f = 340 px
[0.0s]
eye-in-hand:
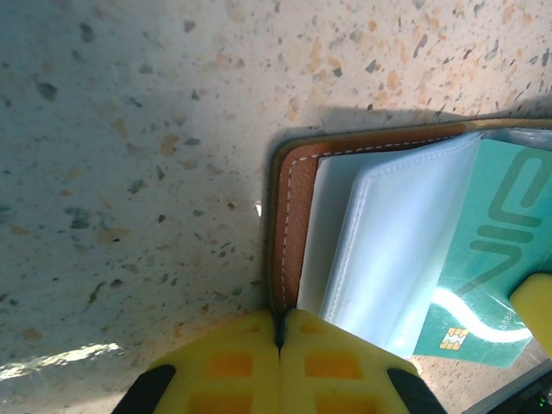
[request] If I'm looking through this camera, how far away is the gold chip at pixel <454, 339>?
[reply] Roughly 12.9 centimeters from the viewpoint.
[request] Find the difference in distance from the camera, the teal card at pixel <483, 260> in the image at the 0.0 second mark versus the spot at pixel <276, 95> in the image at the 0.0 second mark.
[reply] by 4.9 centimeters
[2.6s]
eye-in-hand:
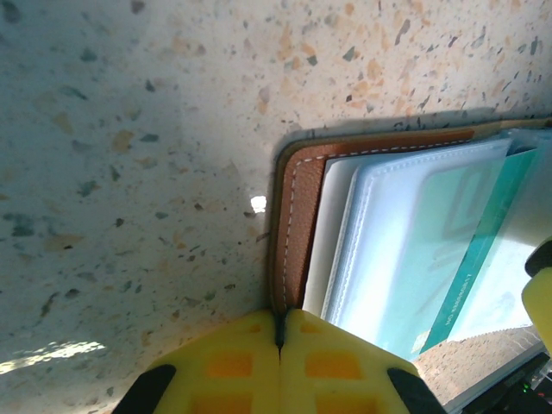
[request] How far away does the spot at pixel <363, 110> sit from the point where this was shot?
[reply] 7.4 centimeters.
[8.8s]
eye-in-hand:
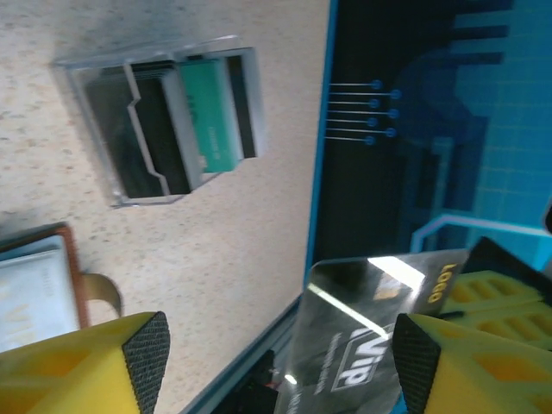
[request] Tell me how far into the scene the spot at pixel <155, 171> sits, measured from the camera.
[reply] I'd estimate 23.9 centimeters.
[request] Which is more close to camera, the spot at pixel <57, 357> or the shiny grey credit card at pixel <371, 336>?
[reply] The spot at pixel <57, 357> is nearer the lens.
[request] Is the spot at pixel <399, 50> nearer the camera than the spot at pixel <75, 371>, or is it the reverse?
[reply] The spot at pixel <75, 371> is closer.
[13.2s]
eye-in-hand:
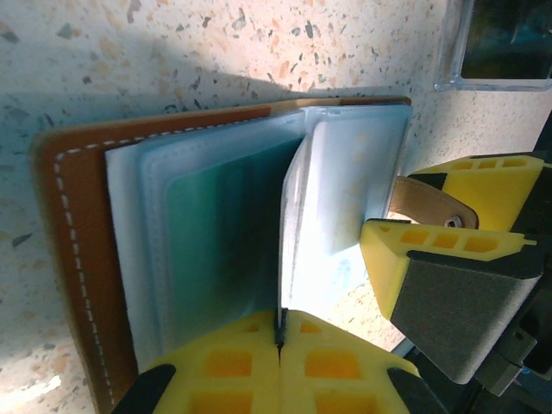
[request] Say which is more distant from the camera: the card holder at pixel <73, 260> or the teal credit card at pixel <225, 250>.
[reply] That's the teal credit card.
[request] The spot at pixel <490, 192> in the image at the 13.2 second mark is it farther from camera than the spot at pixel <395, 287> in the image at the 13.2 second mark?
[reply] yes
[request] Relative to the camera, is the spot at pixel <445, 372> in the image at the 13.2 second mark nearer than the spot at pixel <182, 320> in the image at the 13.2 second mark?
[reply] no
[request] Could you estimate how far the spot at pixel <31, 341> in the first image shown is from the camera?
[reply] 6.3 centimeters from the camera.
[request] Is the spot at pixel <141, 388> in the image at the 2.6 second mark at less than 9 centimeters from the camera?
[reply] yes
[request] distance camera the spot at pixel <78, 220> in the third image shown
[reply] Looks like 23.6 centimeters.
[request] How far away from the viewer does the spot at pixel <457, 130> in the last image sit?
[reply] That's 23.5 centimeters.
